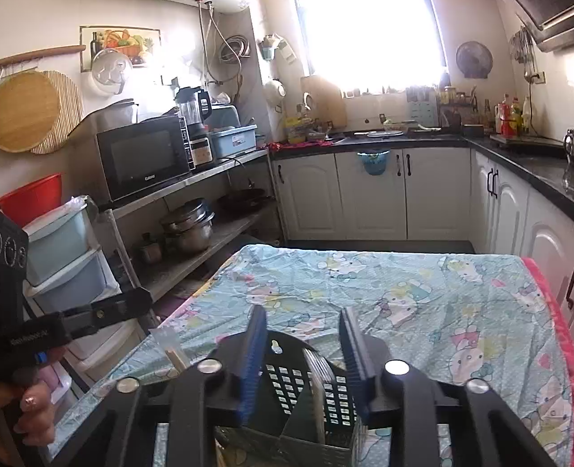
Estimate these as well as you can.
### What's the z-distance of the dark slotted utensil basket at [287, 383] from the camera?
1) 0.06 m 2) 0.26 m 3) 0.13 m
2

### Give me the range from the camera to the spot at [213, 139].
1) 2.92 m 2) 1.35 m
2

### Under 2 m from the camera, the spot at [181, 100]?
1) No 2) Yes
2

